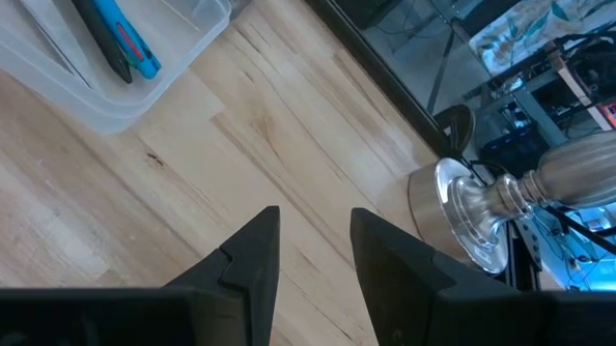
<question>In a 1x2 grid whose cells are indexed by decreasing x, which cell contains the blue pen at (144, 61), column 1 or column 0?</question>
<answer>column 1</answer>
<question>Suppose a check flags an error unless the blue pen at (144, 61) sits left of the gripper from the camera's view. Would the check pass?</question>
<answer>yes</answer>
